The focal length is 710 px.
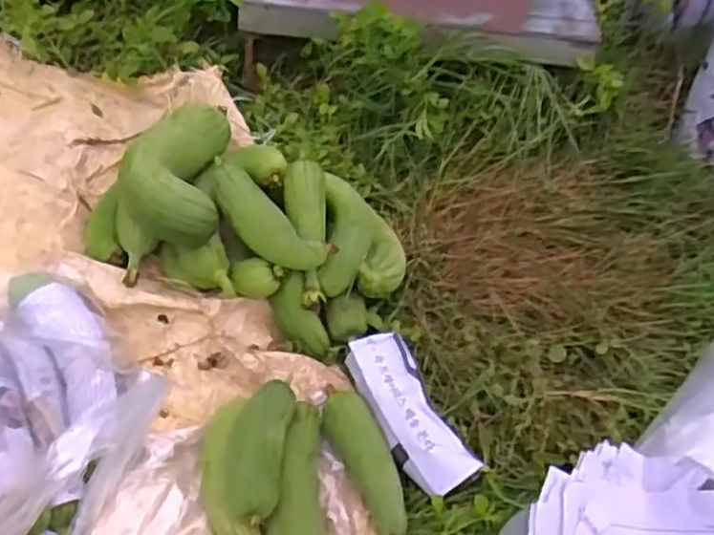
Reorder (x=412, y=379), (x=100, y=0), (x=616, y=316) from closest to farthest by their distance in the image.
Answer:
1. (x=412, y=379)
2. (x=616, y=316)
3. (x=100, y=0)

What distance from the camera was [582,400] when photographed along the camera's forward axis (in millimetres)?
794

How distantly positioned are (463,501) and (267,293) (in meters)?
0.292

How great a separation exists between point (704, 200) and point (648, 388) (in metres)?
0.344

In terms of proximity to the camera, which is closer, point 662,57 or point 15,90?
point 15,90

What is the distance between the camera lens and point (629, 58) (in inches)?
42.76

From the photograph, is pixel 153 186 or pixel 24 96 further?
pixel 24 96

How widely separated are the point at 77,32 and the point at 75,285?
0.466 metres

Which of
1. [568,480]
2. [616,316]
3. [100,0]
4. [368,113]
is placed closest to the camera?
[568,480]

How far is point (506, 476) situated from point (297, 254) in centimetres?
31.8

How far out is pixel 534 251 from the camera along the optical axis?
95.1 centimetres

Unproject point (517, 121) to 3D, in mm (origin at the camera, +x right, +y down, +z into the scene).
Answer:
(227, -206, 1008)

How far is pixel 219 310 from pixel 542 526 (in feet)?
1.298

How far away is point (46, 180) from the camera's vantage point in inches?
34.84

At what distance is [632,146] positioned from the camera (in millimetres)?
979

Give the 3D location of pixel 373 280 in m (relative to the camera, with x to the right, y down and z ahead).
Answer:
(0.018, 0.014, 0.791)

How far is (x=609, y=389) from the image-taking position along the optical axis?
76.6 centimetres

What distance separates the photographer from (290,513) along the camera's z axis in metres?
0.665

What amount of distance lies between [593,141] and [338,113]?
37.4 cm

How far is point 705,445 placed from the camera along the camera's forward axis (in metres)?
0.706

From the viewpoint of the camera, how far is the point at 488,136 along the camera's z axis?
1.017m

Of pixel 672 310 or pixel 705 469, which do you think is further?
pixel 672 310

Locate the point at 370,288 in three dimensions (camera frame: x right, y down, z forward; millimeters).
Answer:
(15, 24, 794)
